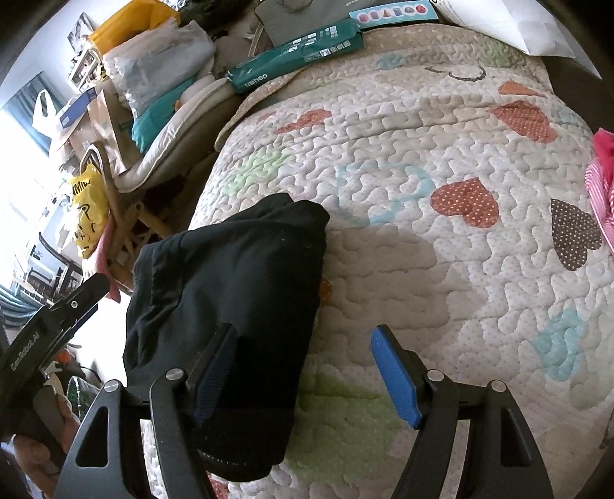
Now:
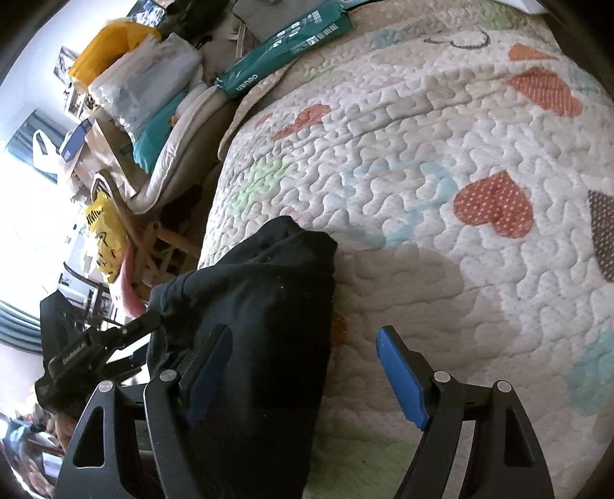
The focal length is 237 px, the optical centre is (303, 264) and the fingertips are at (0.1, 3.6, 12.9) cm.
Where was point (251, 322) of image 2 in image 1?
[250, 266]
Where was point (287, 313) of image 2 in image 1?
[285, 260]
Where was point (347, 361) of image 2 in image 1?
[330, 319]
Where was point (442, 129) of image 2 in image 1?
[428, 141]
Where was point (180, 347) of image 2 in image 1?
[167, 300]
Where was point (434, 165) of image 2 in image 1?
[417, 168]
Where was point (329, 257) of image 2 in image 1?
[322, 225]
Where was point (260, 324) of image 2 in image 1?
[262, 268]
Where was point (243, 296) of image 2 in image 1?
[245, 247]
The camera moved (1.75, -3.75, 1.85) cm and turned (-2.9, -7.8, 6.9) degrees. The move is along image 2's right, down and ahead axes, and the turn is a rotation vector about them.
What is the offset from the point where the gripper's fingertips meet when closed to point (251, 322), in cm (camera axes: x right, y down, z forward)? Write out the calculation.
Match in image 1: (250, 266)
Lens distortion: small
With the camera's turn undone = (250, 266) rotated by (2.9, 7.8, -6.9) degrees = (283, 258)
Parallax in y = 258 - 322 = -64 px
Pixels from centre = 258 - 264 = -6 px
Depth = (focal length · move down - pixels from centre · move ahead) / parallax = (237 · (-3.75) - (-6) · 1.85) / (-64) = (-888.75 - (-11.1)) / (-64) = -877.65 / (-64) = 13.7 cm
Right of the camera ≈ -3.1 cm
Down from the camera ≈ 3.5 cm
Offset = (right, down, depth) - fingertips = (-3.1, 3.5, 13.7) - (0.1, 3.6, 12.9) = (-3.2, -0.1, 0.8) cm
Between the fingers? maybe
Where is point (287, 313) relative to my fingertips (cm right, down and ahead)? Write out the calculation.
Match in image 1: (285, 260)
Lens distortion: small
With the camera's turn undone = (285, 260) rotated by (2.9, 7.8, -6.9) degrees = (316, 248)
Parallax in y = 248 - 313 = -65 px
Pixels from centre = 248 - 264 = -16 px
Depth = (focal length · move down - pixels from centre · move ahead) / parallax = (237 · (-3.75) - (-16) · 1.85) / (-65) = (-888.75 - (-29.6)) / (-65) = -859.15 / (-65) = 13.2 cm
Right of the camera = (x - centre x) · depth / focal length = (287 - 303) · 13.2 / 237 = -0.9 cm
Down from the camera = (y - centre y) · depth / focal length = (313 - 264) · 13.2 / 237 = 2.7 cm
Offset = (right, down, depth) - fingertips = (-0.9, 2.7, 13.2) - (0.1, 3.6, 12.9) = (-1.0, -0.9, 0.3) cm
Between the fingers? yes
